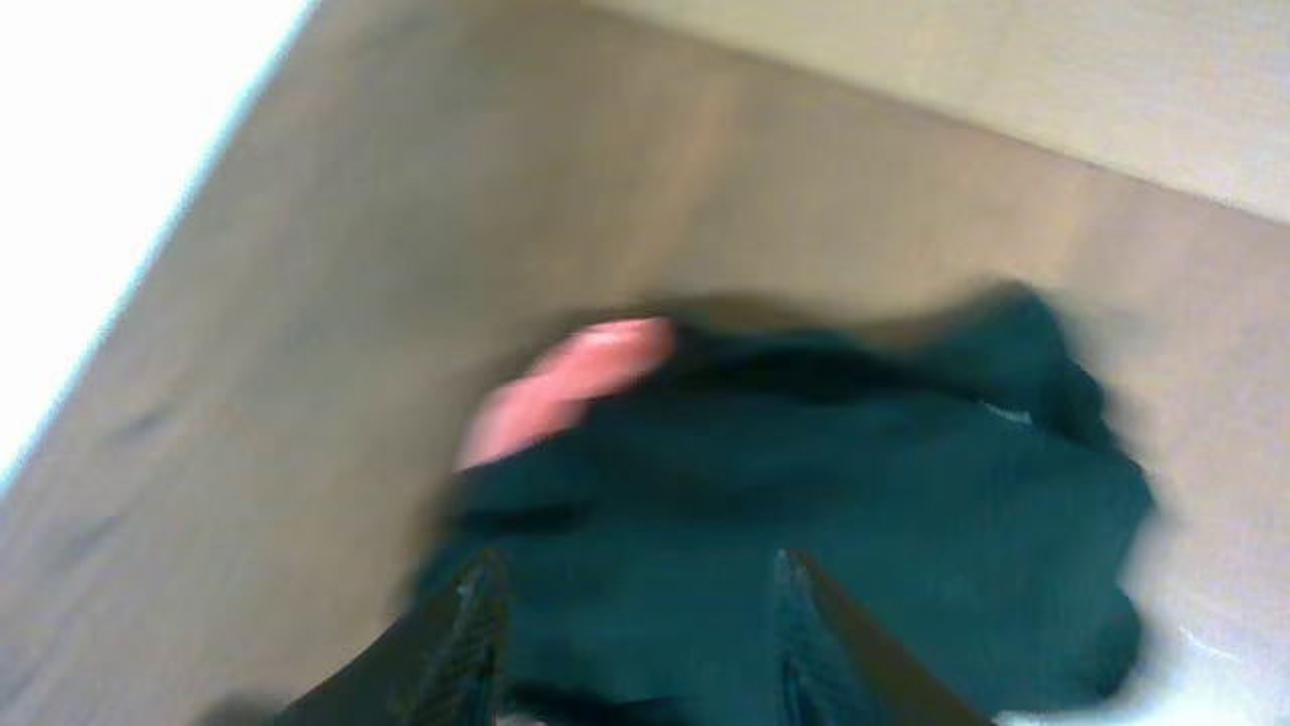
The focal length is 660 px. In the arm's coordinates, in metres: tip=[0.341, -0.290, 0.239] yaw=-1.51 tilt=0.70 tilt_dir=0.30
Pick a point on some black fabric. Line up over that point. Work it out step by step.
Black fabric: at (924, 464)
Going straight down, the gripper lands at: (735, 548)
Error right in the picture ≈ 0.092 m
Error up in the picture ≈ 0.040 m
Picture right, in the arm's axes = (cos(yaw), sin(yaw)) = (cos(-1.51), sin(-1.51)) = (0.061, -0.998)
Picture up, in the arm's axes = (-sin(yaw), cos(yaw)) = (0.998, 0.061)
Move = error right × picture right + error up × picture up = 0.092 × (0.061, -0.998) + 0.040 × (0.998, 0.061) = (0.046, -0.089) m
Target = tip + move = (0.341, -0.290) + (0.046, -0.089) = (0.387, -0.379) m
Length of the move = √(0.046² + (-0.089)²) = 0.100 m
Lined up before moving (within 0.02 m)? 0.100 ≥ 0.02, so no
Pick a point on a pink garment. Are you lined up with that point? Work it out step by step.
Pink garment: at (593, 366)
Going straight down, the gripper lands at: (735, 548)
Error right in the picture ≈ -0.073 m
Error up in the picture ≈ 0.093 m
Picture right, in the arm's axes = (cos(yaw), sin(yaw)) = (cos(-1.51), sin(-1.51)) = (0.061, -0.998)
Picture up, in the arm's axes = (-sin(yaw), cos(yaw)) = (0.998, 0.061)
Move = error right × picture right + error up × picture up = -0.073 × (0.061, -0.998) + 0.093 × (0.998, 0.061) = (0.088, 0.079) m
Target = tip + move = (0.341, -0.290) + (0.088, 0.079) = (0.429, -0.211) m
Length of the move = √(0.088² + 0.079²) = 0.118 m
Lined up (within 0.02 m)? 0.118 ≥ 0.02, so no
